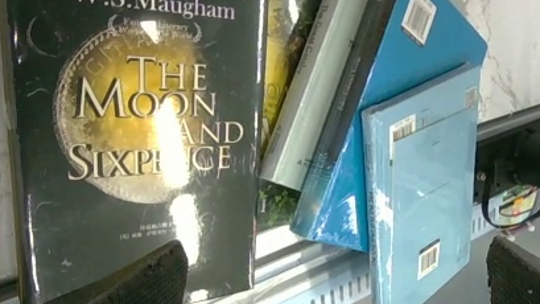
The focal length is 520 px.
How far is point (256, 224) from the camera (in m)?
0.38
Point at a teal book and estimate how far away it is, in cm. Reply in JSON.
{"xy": [420, 131], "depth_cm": 41.3}
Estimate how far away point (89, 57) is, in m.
0.28
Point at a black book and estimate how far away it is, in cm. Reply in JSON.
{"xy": [136, 64], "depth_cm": 29.9}
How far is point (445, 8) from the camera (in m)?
0.42
